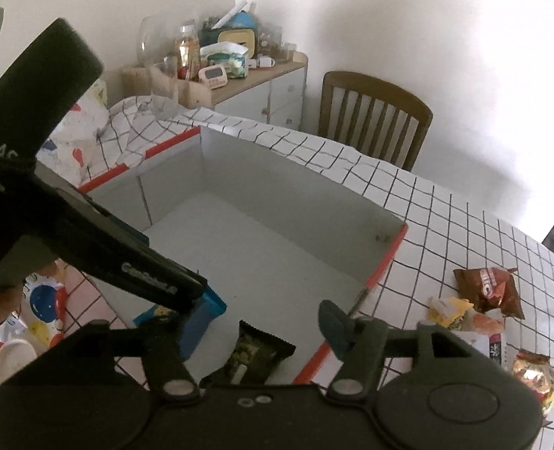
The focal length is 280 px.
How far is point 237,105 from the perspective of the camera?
2.308 ft

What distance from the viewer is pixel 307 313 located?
0.276 m

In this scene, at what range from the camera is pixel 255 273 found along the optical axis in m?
0.307

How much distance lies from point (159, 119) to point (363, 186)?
1.470 feet

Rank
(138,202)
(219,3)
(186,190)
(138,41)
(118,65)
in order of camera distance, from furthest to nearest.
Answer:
(219,3)
(118,65)
(138,41)
(186,190)
(138,202)

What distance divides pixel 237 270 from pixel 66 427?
27.7 centimetres

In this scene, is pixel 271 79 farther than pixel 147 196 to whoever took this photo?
Yes

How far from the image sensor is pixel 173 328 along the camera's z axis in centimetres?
8.2

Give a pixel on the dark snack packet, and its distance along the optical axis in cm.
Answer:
[255,355], 21.4 cm

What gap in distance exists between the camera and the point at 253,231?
352 mm

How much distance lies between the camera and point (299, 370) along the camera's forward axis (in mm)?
231

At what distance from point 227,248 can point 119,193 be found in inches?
5.55

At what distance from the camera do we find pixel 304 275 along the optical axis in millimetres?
309

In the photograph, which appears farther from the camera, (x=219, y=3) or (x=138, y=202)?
(x=219, y=3)

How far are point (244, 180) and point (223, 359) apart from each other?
204 millimetres

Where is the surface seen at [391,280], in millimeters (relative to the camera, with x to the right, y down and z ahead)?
(135, 64, 313)

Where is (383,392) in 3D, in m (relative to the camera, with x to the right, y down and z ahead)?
(0.024, 0.036, 0.051)

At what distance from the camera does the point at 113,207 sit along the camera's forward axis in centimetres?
28.2
